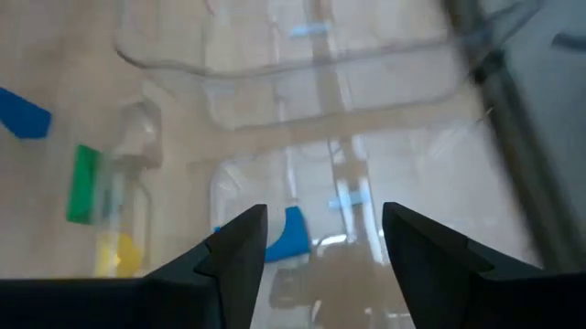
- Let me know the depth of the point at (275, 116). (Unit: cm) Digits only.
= 26
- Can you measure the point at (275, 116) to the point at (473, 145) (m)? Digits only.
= 0.16
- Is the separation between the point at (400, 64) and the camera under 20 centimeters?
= Nope
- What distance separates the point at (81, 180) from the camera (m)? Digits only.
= 0.23
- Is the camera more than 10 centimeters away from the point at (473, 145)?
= Yep
